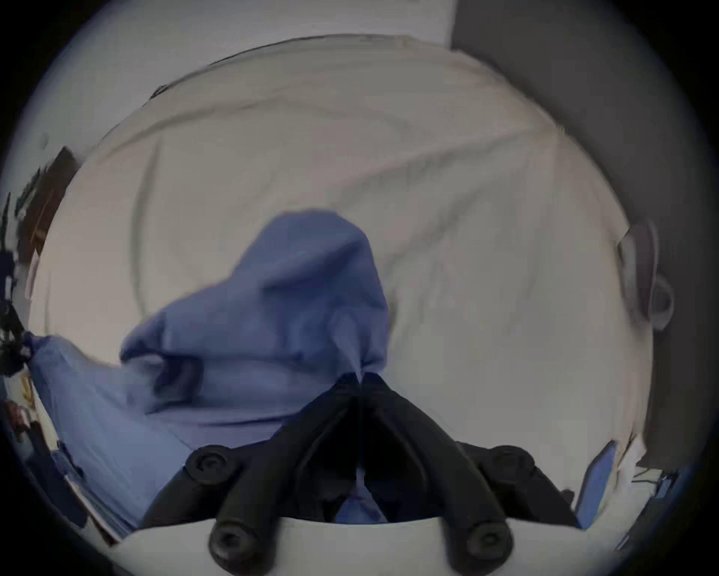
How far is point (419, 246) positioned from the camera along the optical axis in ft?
0.447

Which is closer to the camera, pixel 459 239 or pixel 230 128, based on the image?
pixel 459 239

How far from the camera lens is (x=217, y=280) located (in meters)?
0.125

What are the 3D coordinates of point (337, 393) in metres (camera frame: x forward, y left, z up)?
(0.089, 0.010, -0.047)

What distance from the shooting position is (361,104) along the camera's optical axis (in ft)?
0.611

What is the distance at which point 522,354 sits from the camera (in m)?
0.119

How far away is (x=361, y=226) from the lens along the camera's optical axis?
0.138 metres

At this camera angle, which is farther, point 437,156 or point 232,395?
point 437,156

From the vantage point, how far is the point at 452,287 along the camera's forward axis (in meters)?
0.130

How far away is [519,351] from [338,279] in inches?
5.35

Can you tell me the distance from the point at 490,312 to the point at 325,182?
151 mm

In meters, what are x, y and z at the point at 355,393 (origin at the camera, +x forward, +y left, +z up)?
(0.089, 0.002, -0.047)

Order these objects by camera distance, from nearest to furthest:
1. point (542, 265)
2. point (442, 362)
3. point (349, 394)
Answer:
point (349, 394)
point (442, 362)
point (542, 265)

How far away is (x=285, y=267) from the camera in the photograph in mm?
119

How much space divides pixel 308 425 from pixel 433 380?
0.079 meters

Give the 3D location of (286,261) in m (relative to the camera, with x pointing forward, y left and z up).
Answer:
(0.119, 0.043, 0.016)

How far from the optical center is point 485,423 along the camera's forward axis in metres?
0.106

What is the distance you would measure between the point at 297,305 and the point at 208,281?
0.234 feet

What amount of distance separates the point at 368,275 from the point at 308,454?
0.310ft

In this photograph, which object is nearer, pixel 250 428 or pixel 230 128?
pixel 250 428

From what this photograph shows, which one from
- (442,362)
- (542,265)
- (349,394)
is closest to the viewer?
(349,394)

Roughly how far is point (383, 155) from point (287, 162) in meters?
0.082

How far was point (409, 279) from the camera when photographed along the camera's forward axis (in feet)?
0.426
